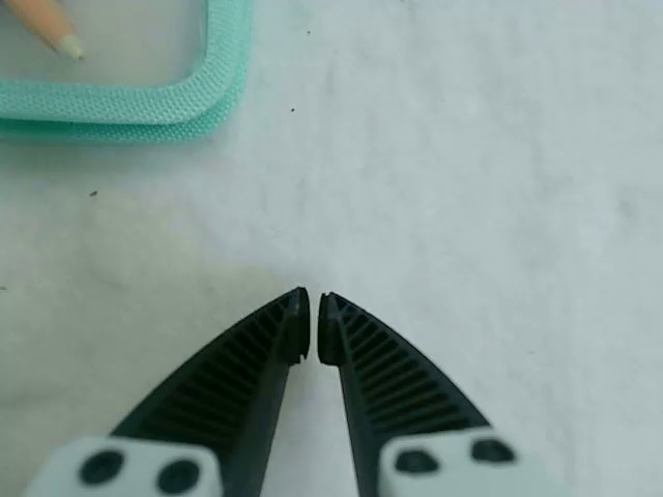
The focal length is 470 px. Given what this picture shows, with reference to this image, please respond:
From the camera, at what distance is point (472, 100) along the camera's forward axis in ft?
0.544

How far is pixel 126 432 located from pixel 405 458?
1.98 inches

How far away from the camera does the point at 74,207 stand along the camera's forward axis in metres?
0.158

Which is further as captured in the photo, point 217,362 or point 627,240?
point 627,240

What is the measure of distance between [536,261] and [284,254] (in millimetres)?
87

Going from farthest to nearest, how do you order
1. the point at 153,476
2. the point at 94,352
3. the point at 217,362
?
the point at 94,352 > the point at 217,362 > the point at 153,476

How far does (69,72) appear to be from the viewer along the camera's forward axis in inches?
6.17

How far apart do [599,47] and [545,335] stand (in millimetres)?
105

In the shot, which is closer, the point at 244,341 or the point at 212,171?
the point at 244,341

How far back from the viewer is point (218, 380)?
0.322 ft

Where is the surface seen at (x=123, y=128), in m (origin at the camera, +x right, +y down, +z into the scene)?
(-0.072, -0.040, 0.155)

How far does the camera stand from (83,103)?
0.477 ft

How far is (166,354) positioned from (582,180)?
154 millimetres

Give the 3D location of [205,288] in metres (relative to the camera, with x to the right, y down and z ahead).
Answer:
(-0.046, 0.013, 0.157)

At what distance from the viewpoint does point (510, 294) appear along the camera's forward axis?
6.34 inches

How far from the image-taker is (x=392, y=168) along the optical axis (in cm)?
16.3

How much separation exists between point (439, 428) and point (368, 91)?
11.8cm

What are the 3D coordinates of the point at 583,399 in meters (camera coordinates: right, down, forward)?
(0.082, 0.051, 0.159)

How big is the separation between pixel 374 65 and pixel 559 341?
0.378ft

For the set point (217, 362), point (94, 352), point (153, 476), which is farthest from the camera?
point (94, 352)

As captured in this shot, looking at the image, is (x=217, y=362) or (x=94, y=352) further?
(x=94, y=352)

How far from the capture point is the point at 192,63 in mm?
160

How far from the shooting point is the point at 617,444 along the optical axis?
0.158m
